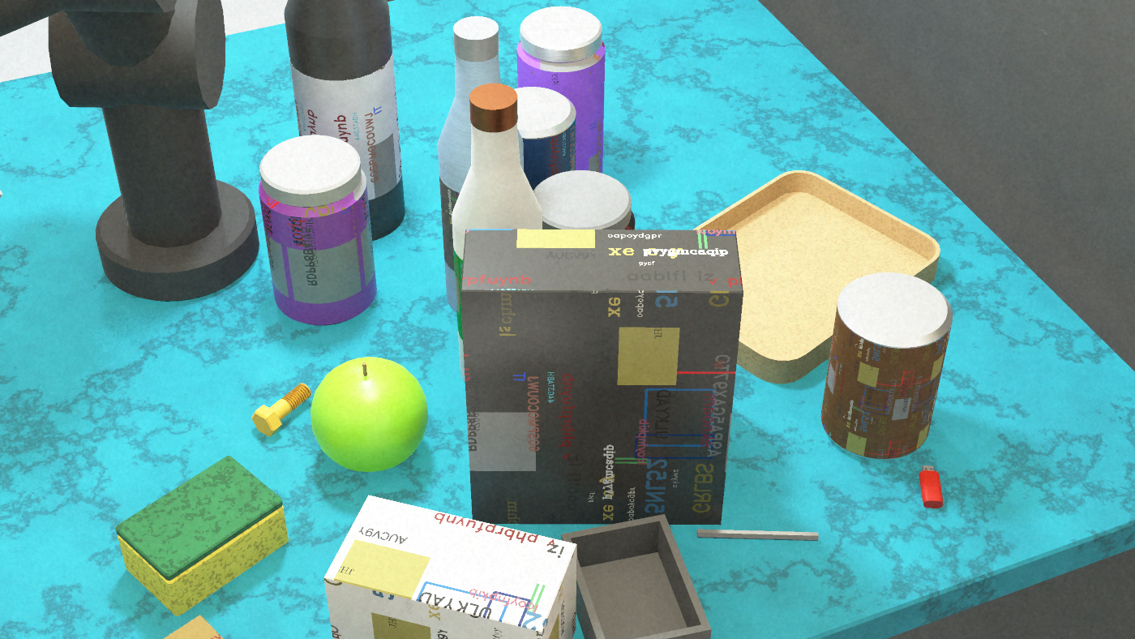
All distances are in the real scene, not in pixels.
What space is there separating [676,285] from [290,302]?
1.211 ft

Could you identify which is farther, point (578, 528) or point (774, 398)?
point (774, 398)

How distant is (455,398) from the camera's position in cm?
113.8

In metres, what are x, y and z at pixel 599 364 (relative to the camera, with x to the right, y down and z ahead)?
(0.019, 0.027, 0.956)

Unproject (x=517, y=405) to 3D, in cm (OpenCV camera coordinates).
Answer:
(-3.0, 5.2, 97.8)

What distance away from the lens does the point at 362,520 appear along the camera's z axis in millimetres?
945

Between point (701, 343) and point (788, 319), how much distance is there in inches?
10.55

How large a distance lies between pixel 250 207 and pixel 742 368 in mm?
399

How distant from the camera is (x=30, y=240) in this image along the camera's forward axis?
1.271 metres

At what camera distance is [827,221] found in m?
1.288

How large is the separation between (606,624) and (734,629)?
0.255ft

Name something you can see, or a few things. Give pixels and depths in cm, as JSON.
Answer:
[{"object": "plug", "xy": [931, 487], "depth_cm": 106.5}, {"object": "can", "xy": [885, 365], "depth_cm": 103.3}]

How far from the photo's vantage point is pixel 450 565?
919 mm

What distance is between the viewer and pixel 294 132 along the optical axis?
1.384m

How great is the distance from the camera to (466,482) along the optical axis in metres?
1.077

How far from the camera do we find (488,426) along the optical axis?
99.0 cm

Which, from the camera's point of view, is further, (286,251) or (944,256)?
(944,256)

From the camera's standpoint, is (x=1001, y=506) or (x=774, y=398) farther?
(x=774, y=398)
